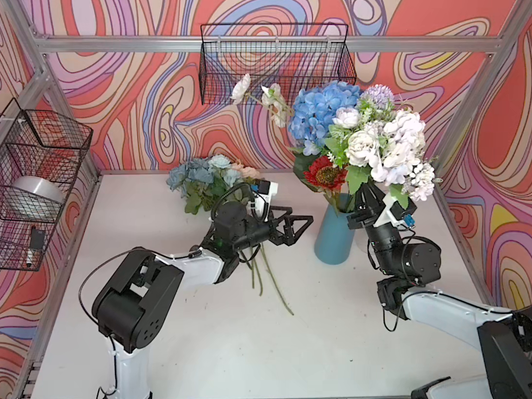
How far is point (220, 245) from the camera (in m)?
0.77
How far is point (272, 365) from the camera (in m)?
0.84
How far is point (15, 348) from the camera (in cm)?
83.7
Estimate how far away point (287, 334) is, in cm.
88.0
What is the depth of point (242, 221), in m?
0.73
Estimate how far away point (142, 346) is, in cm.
51.9
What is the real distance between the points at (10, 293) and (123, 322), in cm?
51.2
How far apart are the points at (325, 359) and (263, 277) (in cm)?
25.7
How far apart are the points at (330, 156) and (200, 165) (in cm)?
59.1
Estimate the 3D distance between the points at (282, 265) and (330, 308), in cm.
17.1
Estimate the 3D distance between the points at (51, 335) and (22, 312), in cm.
9.2
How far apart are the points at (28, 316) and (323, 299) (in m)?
0.75
